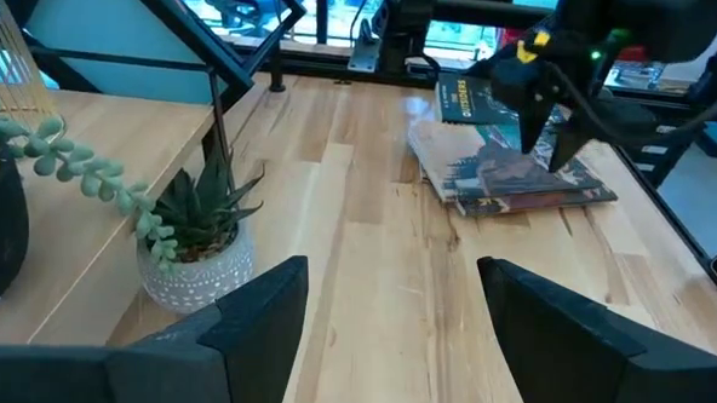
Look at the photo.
1. What distance is the spot at pixel column 531, row 367 from the camera at, in cm?
8.2
2. Depth check: is the spot at pixel column 417, row 53 in front of the spot at pixel column 527, row 293 from the camera's point of view?
no
3. Does the camera see the spot at pixel column 107, row 177 at a greater distance than the spot at pixel column 475, row 202?
no
4. Distance, the spot at pixel column 527, row 293 to the spot at pixel column 475, row 202, in cm?
41.7
5. I'd like the distance from the camera to the spot at pixel column 529, row 245. Answer in cm.
44.6
6. Say whether the spot at pixel column 139, row 119 is located less than 50 centimetres from the camera that shot this.
yes
7. how far is the spot at pixel column 529, row 245 from the spot at pixel column 107, row 177 in real life
Answer in cm.
41.2
